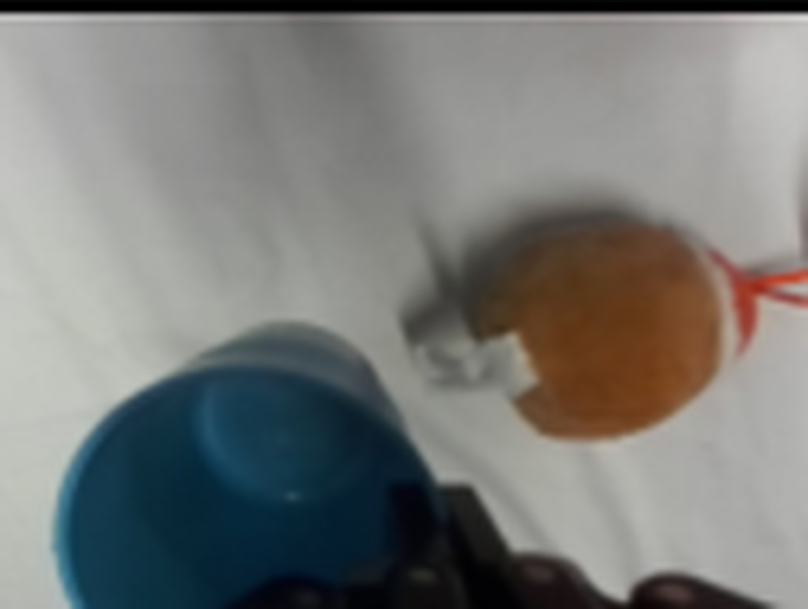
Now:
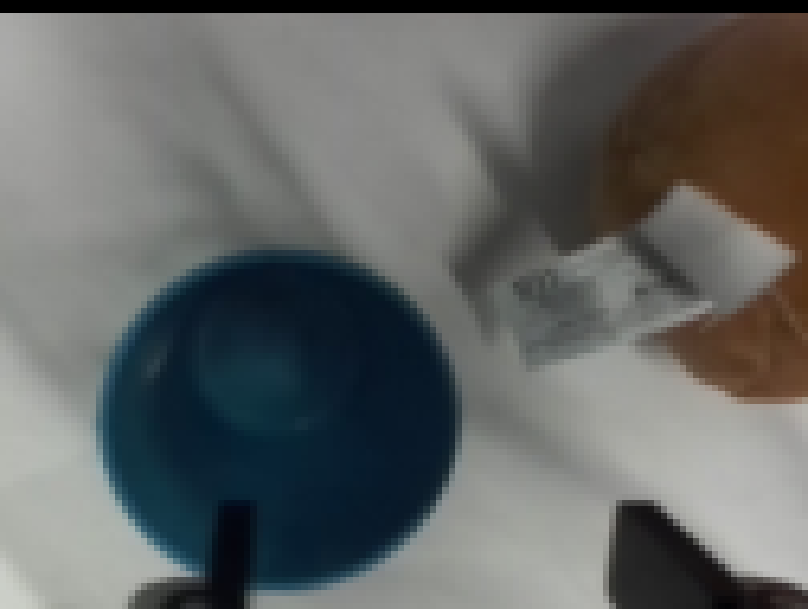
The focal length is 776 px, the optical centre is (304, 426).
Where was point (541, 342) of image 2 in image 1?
[436, 383]
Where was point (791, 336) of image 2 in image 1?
[554, 410]
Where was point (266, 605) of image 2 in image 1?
hidden
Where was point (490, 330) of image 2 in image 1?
[414, 368]
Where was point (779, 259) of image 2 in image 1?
[530, 381]
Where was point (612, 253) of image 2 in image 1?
[473, 350]
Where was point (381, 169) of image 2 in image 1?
[369, 260]
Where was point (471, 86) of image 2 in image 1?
[430, 222]
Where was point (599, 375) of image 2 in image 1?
[479, 400]
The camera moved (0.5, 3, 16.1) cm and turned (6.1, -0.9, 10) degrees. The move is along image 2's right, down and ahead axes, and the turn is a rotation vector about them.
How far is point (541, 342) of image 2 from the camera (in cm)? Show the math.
In image 1: (436, 383)
Lens distortion: small
Without the rotation = (436, 383) rotated by (-6.1, 0.9, -10) degrees = (446, 442)
Disparity in y = 442 − 342 = 100 px
Pixels from centre = 442 − 426 = 16 px
Depth = (focal length × move down − pixels from centre × move ahead) / disparity = (776 × 3 − 16 × 16.1) / 100 = (2328 − 257.6) / 100 = 2070.4 / 100 = 20.7 cm
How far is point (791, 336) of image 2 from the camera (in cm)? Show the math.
In image 1: (554, 410)
Lens distortion: small
Without the rotation = (554, 410) rotated by (-6.1, 0.9, -10) degrees = (568, 448)
Disparity in x = 568 − 791 = -223 px
Pixels from centre = 568 − 304 = 264 px
Depth = (focal length × move right − pixels from centre × move ahead) / disparity = (776 × 0.5 − 264 × 16.1) / (-223) = (388 − 4250.4) / (-223) = -3862.4 / (-223) = 17.3 cm
